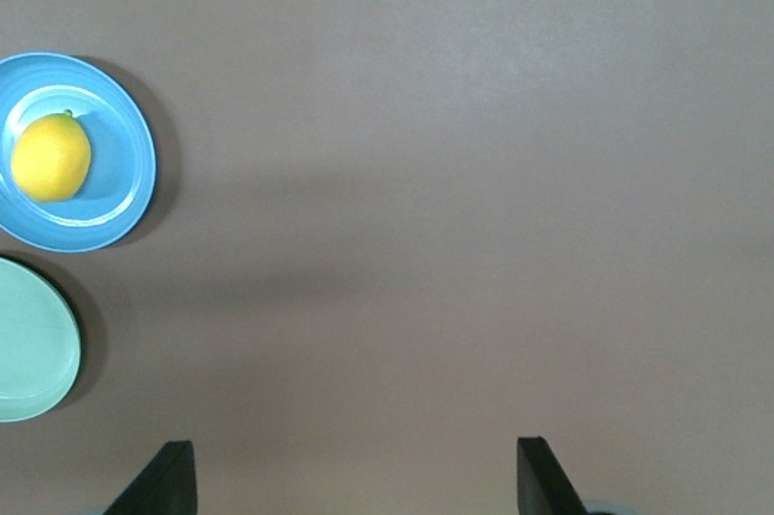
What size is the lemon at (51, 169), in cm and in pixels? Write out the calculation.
Physical size ~ 8.1 cm
Opposite edges: (51, 115), (51, 201)
Size in pixels = 201 - 115 = 86 px
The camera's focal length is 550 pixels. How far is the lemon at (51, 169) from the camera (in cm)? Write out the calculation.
Distance from the camera = focal length * physical size / size in pixels = 550 * 8.1 / 86 = 51.8 cm
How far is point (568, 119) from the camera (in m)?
0.552
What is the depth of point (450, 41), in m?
0.537
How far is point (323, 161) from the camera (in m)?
0.566
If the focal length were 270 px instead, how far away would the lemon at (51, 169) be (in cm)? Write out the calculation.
Distance from the camera = focal length * physical size / size in pixels = 270 * 8.1 / 86 = 25.4 cm
